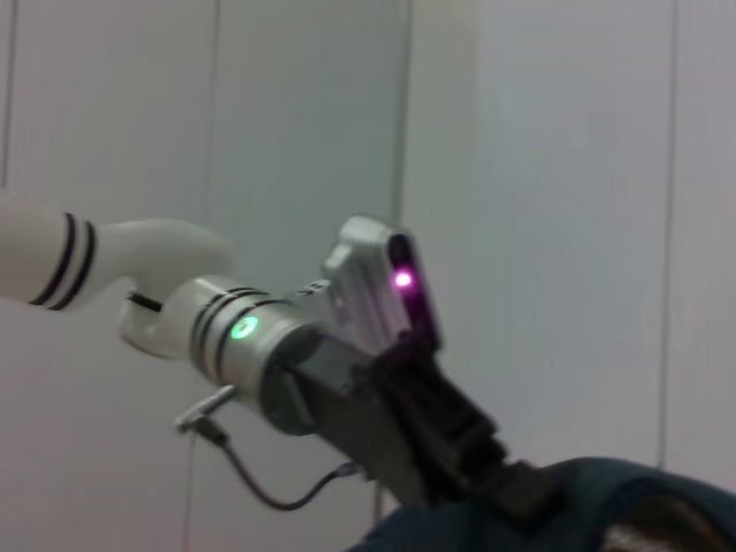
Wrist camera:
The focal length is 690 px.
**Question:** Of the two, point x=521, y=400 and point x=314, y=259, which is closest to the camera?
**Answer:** Point x=521, y=400.

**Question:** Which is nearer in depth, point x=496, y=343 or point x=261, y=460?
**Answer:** Point x=496, y=343.

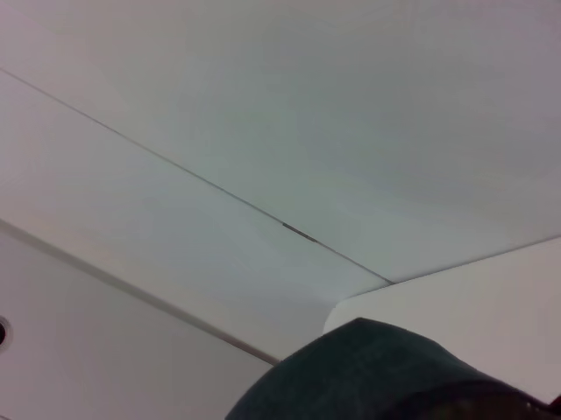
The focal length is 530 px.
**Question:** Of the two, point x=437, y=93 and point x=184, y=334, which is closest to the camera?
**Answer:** Point x=437, y=93.

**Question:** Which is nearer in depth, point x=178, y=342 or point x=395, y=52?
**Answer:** Point x=395, y=52.

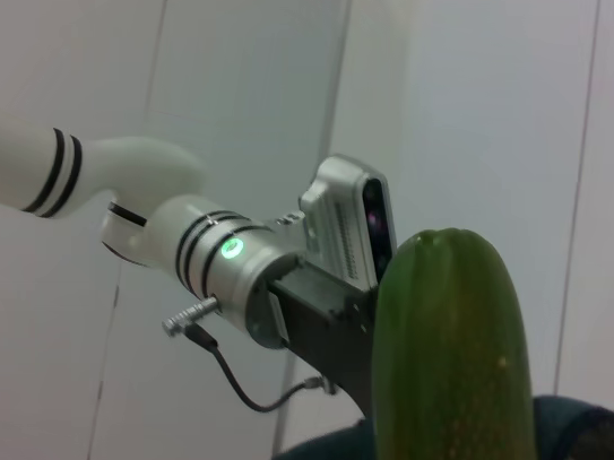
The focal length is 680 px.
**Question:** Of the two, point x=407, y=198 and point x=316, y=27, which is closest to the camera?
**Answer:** Point x=407, y=198.

